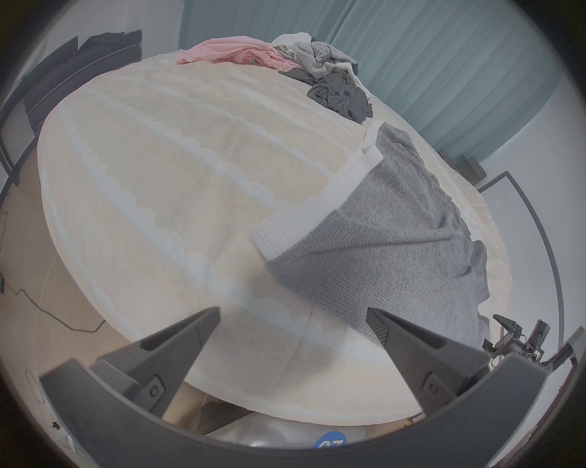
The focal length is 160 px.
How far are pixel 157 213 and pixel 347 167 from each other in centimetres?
21.2

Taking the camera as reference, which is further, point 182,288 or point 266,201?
point 266,201

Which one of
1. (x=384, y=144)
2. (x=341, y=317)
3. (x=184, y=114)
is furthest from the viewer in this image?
(x=384, y=144)

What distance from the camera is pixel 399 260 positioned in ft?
0.51

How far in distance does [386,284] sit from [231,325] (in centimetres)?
14.0

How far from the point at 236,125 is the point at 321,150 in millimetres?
110

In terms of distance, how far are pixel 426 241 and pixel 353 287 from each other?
157 mm

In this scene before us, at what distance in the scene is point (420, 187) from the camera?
0.24 meters

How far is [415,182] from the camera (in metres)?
0.24

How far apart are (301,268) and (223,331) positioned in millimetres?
71

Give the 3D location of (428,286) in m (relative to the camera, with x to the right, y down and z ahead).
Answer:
(0.173, 0.066, 0.156)

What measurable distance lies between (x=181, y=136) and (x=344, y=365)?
26.0 cm

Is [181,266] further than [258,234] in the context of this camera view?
No

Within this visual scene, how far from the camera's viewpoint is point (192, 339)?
0.06 m

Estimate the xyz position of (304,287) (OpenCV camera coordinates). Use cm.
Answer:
(0.9, 3.9, 11.4)

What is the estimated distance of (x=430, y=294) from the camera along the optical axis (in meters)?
0.15

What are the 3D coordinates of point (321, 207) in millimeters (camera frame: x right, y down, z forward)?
(28, -25, 149)

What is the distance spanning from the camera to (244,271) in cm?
10.4

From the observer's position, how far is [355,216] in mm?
157

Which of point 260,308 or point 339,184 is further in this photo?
point 339,184

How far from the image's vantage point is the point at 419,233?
0.18 metres

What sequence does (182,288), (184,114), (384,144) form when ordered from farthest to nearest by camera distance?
1. (384,144)
2. (184,114)
3. (182,288)

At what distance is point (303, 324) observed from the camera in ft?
0.34
